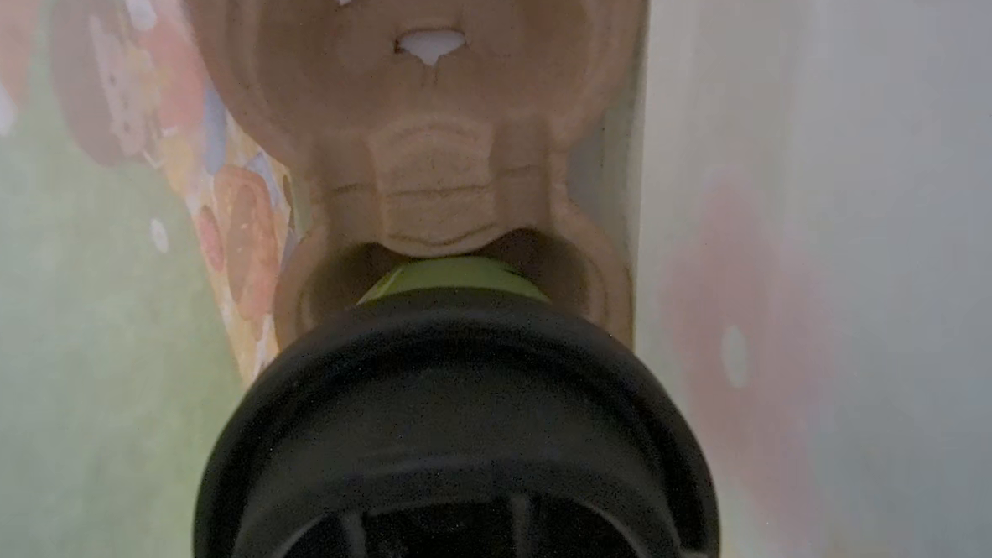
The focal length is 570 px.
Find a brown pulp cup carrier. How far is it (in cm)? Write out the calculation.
Pixel: (428, 153)
Edge pixels: (206, 65), (628, 65)
Span in pixels = 628 - 206 = 422 px
Physical span ≈ 10.3 cm
Depth = focal length * physical span / span in pixels = 570 * 10.3 / 422 = 13.9 cm
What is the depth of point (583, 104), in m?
0.146
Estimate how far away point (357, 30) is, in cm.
16.3
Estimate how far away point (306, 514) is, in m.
0.074
